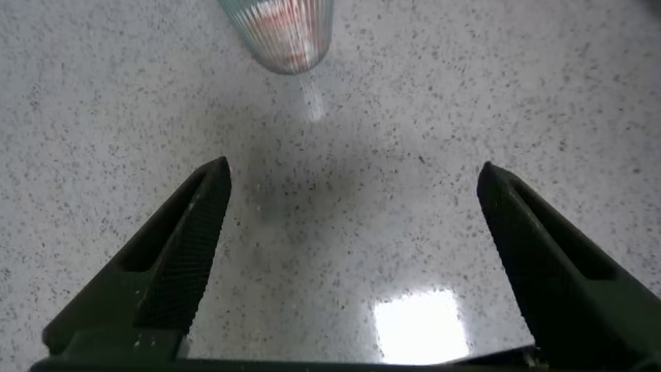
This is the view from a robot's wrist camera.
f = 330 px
point (x=253, y=29) vs point (x=423, y=219), which is further away
Format: JSON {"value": "point (x=423, y=219)"}
Please tell me whether point (x=606, y=295) or point (x=403, y=299) is farther from the camera. Format: JSON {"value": "point (x=403, y=299)"}
Camera-to-point (x=496, y=85) range, in millimetres? Format: JSON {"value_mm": 275}
What margin of depth does point (x=403, y=307) have over point (x=628, y=336), in millimetres? Format: JSON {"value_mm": 193}
What's the as-the-crow-flies distance from point (x=403, y=307) to point (x=606, y=295), in millimetres? Format: JSON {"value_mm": 198}
How far from point (x=253, y=29) is point (x=423, y=219), in millimetres? Format: JSON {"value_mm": 188}
What's the as-the-crow-flies distance from point (x=496, y=85) to point (x=403, y=299), in millimetres? Format: JSON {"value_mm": 190}
